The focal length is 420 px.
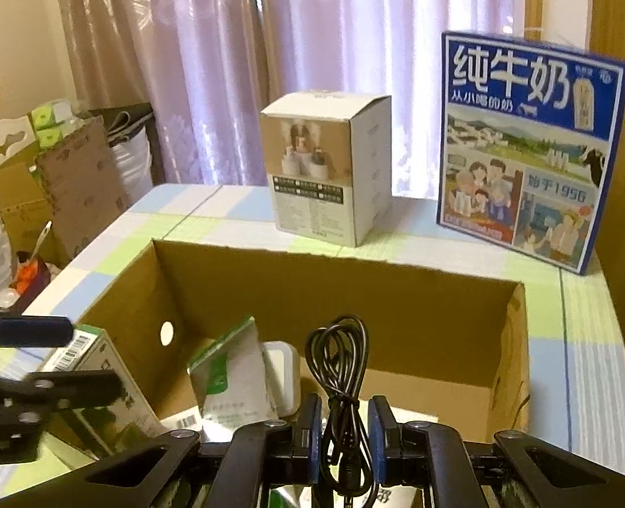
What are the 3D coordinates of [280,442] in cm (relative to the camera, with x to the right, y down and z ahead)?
(-0.8, 4.3, 9.2)

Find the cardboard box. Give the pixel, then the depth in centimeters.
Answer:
(345, 297), 34.8 centimeters

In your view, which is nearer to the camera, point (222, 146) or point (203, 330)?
point (203, 330)

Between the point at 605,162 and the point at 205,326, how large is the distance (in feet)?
1.563

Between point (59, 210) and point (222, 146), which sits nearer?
point (59, 210)

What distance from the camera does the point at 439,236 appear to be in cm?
57.3

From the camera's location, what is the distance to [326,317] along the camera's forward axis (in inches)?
14.48

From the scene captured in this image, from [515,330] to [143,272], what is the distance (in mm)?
320

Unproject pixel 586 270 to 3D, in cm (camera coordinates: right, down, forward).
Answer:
(36.0, 1.3, 47.8)

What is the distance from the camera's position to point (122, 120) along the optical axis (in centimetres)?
147.2

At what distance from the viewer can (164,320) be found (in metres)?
0.415

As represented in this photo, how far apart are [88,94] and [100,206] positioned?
76.2 centimetres

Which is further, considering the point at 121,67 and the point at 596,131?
the point at 121,67

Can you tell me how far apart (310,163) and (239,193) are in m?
0.252

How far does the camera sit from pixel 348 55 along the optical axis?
53.92 inches

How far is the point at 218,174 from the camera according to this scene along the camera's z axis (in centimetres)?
170.9

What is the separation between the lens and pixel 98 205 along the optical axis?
52.50 inches

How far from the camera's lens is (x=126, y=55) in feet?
5.137
